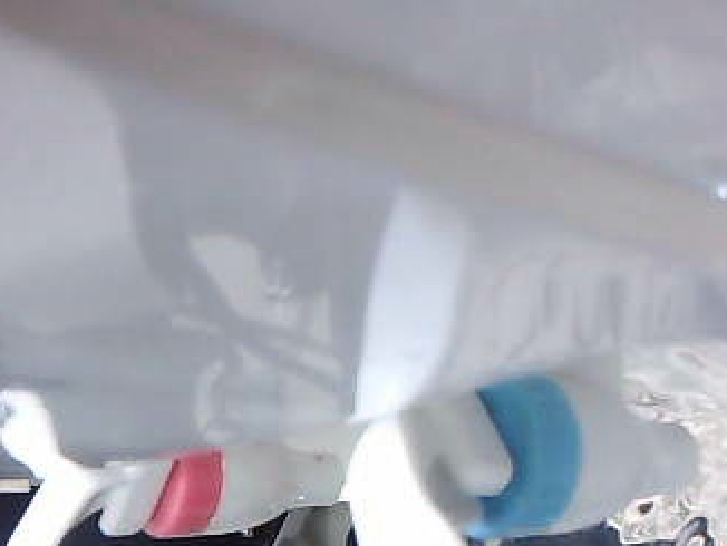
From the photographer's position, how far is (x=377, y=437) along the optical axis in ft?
0.416

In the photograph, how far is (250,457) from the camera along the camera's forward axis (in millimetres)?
227

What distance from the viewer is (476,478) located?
0.128 meters

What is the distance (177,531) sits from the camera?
0.223 m

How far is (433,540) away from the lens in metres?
0.115

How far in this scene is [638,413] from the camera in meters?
0.153

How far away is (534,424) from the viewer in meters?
0.135

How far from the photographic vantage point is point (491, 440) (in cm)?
13.1
